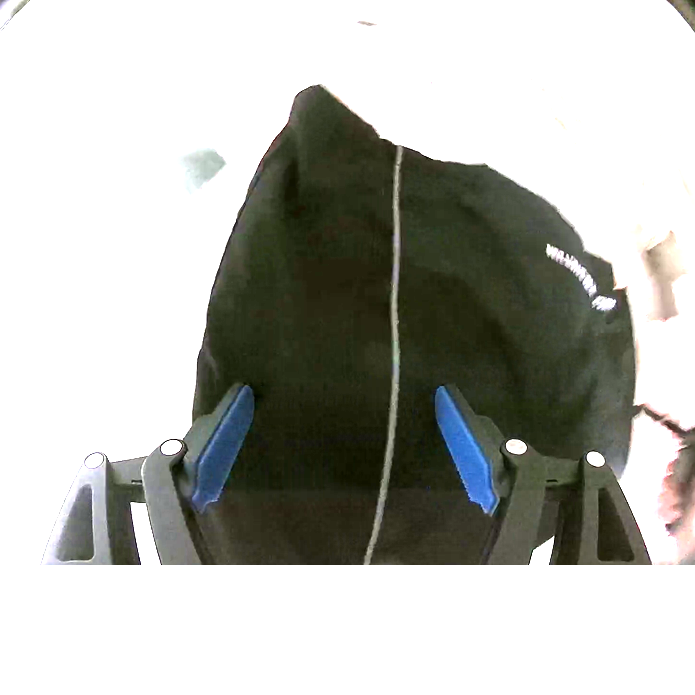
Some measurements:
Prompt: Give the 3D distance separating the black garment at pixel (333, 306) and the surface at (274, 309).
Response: Around 2.7 centimetres.

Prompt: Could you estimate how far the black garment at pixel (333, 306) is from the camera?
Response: I'd say 13.7 centimetres.

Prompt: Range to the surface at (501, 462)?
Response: I'd estimate 6.2 centimetres.

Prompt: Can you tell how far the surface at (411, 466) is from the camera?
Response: 11.3 centimetres.

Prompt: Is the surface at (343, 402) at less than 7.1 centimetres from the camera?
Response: No.

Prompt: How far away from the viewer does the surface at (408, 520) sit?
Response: That's 10.3 centimetres.

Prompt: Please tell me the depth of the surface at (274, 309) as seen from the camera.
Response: Somewhere near 13.2 centimetres.

